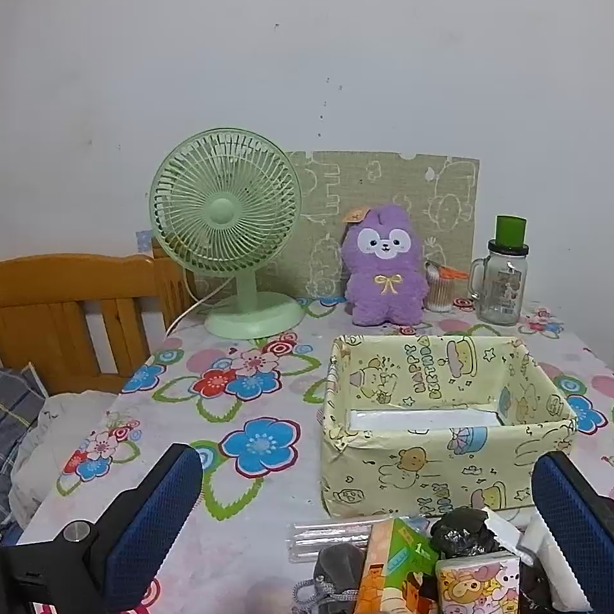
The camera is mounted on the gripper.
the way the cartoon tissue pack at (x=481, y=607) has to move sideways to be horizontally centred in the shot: left.
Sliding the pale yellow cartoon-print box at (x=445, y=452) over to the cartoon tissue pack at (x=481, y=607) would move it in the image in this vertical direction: down.
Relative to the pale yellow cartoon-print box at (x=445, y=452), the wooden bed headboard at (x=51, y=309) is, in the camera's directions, 31 in to the left, 6 in up and 18 in forward.
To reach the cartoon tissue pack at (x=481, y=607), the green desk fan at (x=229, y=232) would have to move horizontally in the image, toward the right.
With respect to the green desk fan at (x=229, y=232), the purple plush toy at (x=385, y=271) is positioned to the right in the frame.
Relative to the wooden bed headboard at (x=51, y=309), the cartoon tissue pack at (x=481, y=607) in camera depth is closer.
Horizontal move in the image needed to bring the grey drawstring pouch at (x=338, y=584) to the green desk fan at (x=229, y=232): left.
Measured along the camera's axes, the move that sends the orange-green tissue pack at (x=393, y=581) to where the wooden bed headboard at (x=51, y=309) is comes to 30 in to the left, 8 in up and 21 in forward.
